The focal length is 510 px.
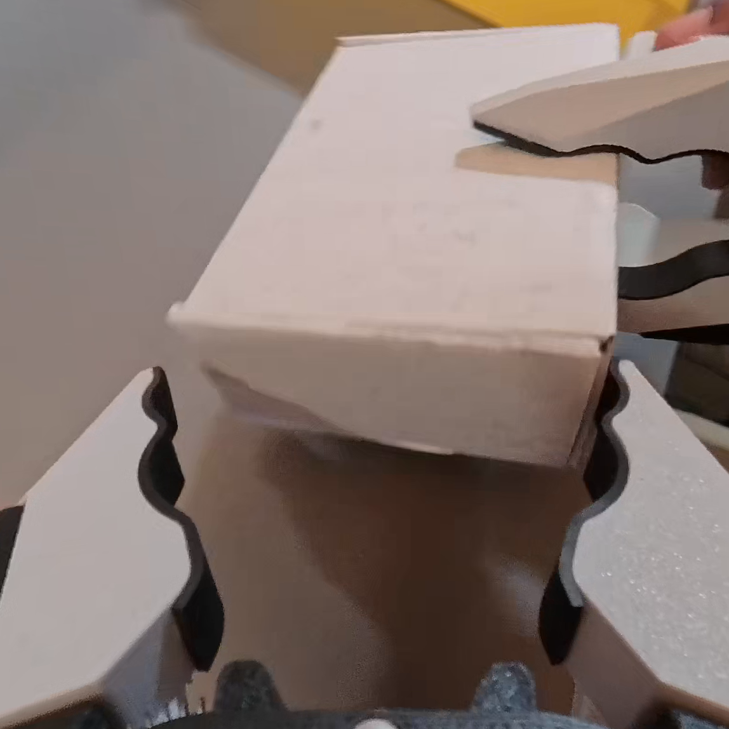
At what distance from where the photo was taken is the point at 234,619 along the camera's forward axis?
0.17 meters

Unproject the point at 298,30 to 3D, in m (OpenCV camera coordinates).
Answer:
(-0.039, -0.195, 0.324)

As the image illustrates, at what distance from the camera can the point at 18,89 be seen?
0.896ft

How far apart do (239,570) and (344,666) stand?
0.164 feet

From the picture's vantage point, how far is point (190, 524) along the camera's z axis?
79 millimetres

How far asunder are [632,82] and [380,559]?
16.7cm

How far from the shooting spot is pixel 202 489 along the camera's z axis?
193 mm

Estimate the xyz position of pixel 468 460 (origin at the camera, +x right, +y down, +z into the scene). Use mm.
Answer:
(44, 42, 211)

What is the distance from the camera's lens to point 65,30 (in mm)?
297

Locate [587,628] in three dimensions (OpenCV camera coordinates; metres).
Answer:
(0.029, 0.036, 0.064)

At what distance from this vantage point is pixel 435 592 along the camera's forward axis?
0.18 m

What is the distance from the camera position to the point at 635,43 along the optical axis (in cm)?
15.8

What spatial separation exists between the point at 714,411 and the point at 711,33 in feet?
3.84

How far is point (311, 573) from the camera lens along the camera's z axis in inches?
7.21

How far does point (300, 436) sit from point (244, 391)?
7.0 centimetres

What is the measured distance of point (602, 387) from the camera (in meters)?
0.12
